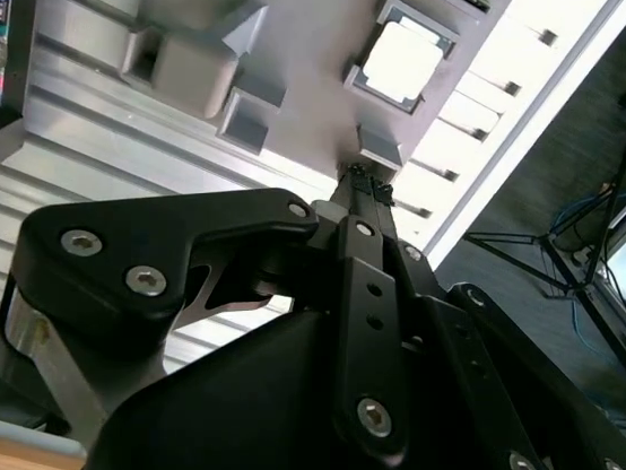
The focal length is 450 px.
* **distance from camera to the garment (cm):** not in the image
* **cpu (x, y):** (403, 62)
